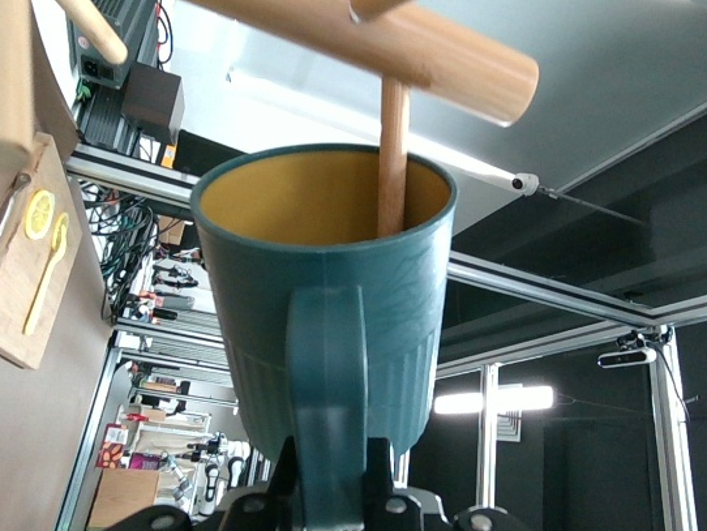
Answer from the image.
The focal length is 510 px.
**Between the surface at [675, 407] and the surface at [41, 275], what's closest to the camera?**
the surface at [41, 275]

**Where in the image do you see a handle, and how far from the camera (in centimeters)?**
[326, 385], 10.7 cm

**How far is the surface at [115, 253] from where the picture was taken? (Unit: centimeters)**
135.5 cm

